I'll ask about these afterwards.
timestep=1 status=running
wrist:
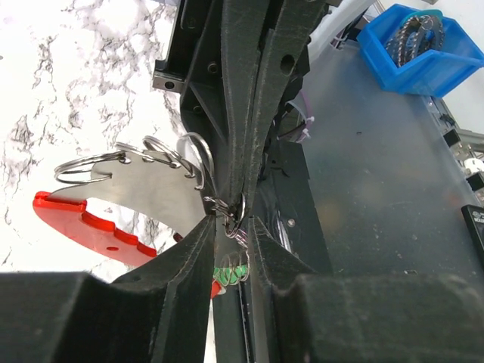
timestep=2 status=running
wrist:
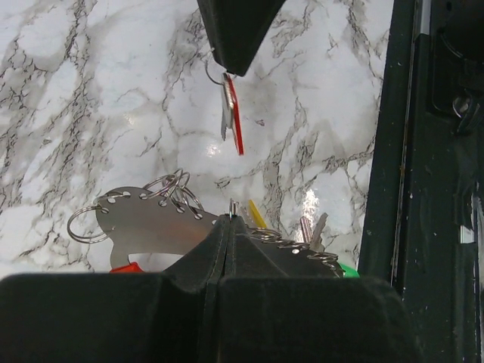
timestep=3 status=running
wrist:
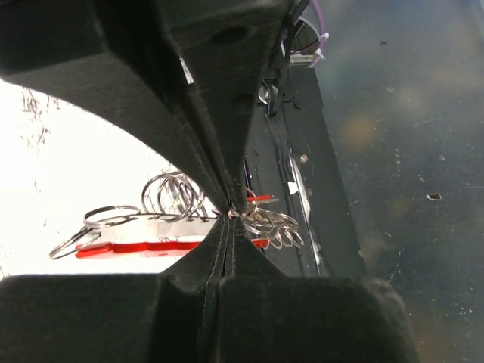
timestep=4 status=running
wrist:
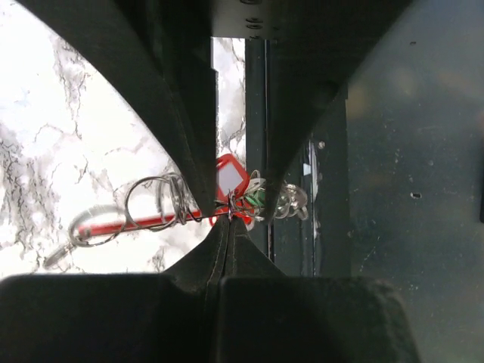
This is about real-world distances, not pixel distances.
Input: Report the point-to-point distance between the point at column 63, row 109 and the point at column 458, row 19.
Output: It's about 653 millimetres.
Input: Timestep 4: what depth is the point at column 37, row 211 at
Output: It's about 310 millimetres away.
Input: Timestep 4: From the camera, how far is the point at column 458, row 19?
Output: About 527 millimetres.
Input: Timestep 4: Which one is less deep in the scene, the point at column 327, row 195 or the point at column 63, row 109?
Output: The point at column 63, row 109 is in front.
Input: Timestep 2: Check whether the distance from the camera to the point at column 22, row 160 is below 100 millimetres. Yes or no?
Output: no
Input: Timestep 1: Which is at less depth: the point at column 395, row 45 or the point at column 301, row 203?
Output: The point at column 301, row 203 is closer to the camera.
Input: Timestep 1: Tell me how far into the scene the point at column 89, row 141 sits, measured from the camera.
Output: 351 millimetres.
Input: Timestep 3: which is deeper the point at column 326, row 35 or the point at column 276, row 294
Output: That's the point at column 326, row 35.
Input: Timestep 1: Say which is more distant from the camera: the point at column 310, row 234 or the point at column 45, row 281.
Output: Looks like the point at column 310, row 234.
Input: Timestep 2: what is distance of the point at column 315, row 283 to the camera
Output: 33 millimetres, roughly.
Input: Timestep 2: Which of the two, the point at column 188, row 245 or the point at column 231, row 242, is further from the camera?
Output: It would be the point at column 188, row 245.
